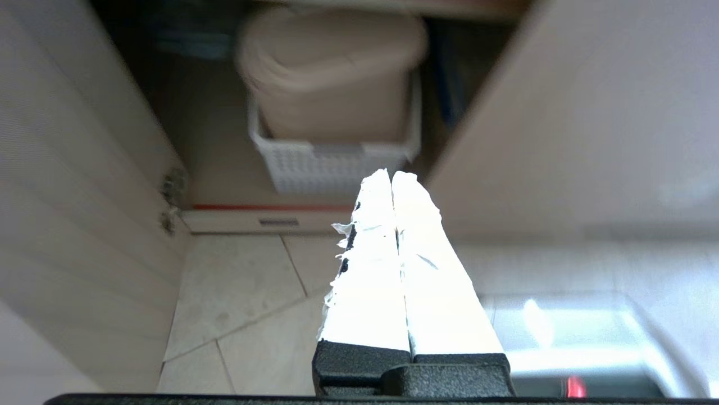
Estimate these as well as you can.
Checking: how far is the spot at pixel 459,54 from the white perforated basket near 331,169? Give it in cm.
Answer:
30.7 centimetres
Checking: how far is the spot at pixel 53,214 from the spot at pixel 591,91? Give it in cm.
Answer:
53.3 centimetres
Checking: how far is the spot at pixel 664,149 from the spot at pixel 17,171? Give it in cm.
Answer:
70.5 centimetres
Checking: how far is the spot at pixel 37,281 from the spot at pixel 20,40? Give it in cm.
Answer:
20.9 centimetres
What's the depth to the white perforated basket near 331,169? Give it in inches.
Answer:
24.9 inches
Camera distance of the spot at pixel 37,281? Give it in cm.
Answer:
33.1 centimetres
